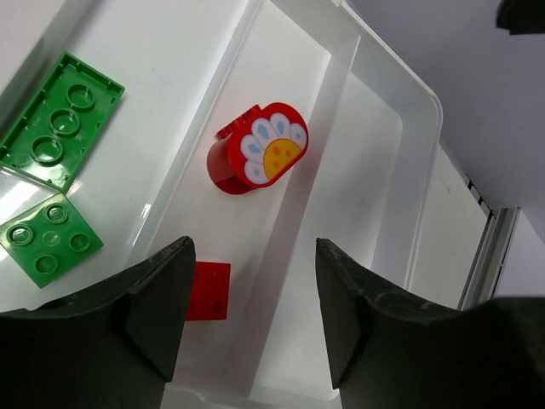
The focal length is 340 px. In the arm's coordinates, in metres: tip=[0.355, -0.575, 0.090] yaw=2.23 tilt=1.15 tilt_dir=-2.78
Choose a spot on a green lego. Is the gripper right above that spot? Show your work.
Green lego: at (48, 239)
Where the gripper would land: (198, 250)
Gap right in the picture ≈ -0.078 m
Gap up in the picture ≈ 0.002 m
Picture right, in the arm's axes = (cos(yaw), sin(yaw)) = (cos(2.23), sin(2.23)) = (-0.612, 0.790)
Picture up, in the arm's axes = (-sin(yaw), cos(yaw)) = (-0.790, -0.612)
Move = gap right · picture right + gap up · picture up = -0.078 · (-0.612, 0.790) + 0.002 · (-0.790, -0.612) = (0.046, -0.063) m
New position = tip + move = (0.355, -0.575) + (0.046, -0.063) = (0.401, -0.638) m
Distance to move = √(0.046² + (-0.063)²) = 0.078 m
Lined up (within 0.02 m)? 0.078 ≥ 0.02, so no
